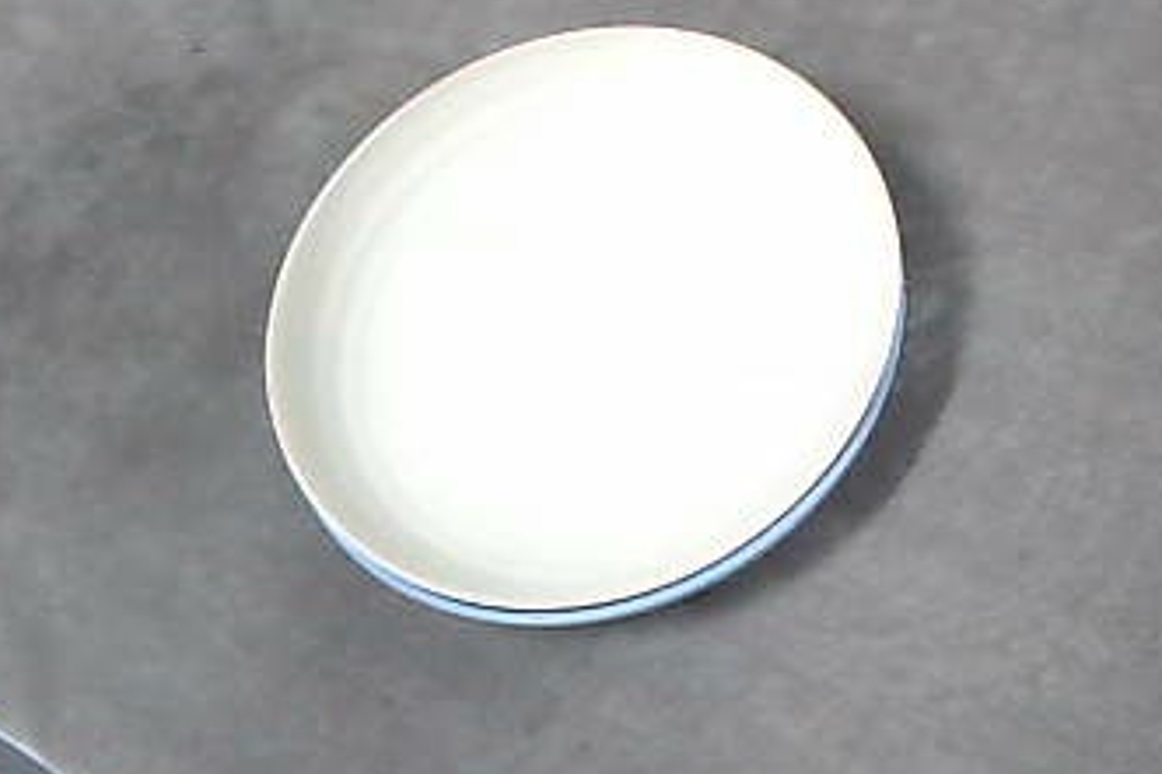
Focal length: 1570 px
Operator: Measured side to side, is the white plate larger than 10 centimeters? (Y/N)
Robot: Y
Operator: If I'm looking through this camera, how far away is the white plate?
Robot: 50.2 centimeters
